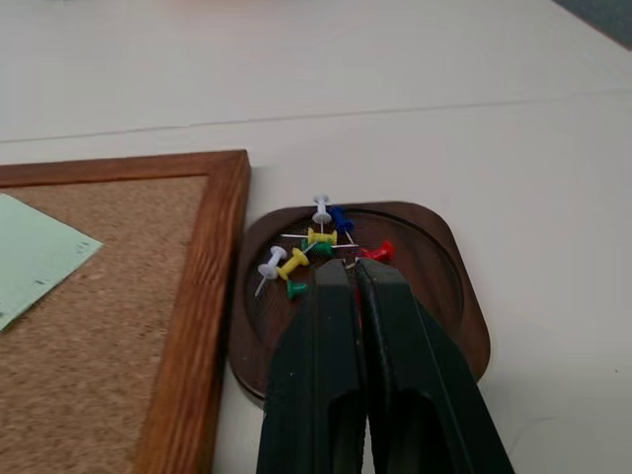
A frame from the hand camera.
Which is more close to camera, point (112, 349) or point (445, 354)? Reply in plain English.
Should be point (445, 354).

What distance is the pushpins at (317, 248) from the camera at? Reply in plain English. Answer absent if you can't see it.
Estimated at 161mm.

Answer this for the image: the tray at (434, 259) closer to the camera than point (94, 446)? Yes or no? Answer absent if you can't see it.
No

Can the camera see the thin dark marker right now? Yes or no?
No

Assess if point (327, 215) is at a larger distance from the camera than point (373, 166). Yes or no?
No

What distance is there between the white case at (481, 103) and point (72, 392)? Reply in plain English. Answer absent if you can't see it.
absent

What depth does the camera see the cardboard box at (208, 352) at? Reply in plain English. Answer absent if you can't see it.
absent

